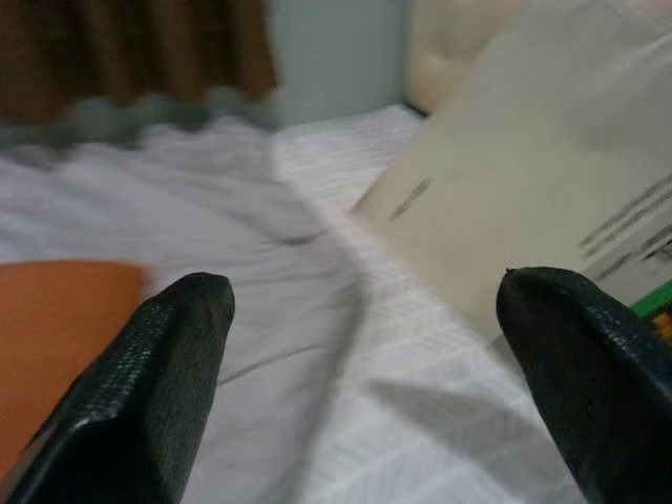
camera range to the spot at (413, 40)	102.5 cm
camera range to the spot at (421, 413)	42.7 cm
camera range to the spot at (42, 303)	40.3 cm
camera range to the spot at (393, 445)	40.1 cm
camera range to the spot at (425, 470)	38.3 cm
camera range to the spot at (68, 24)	81.0 cm
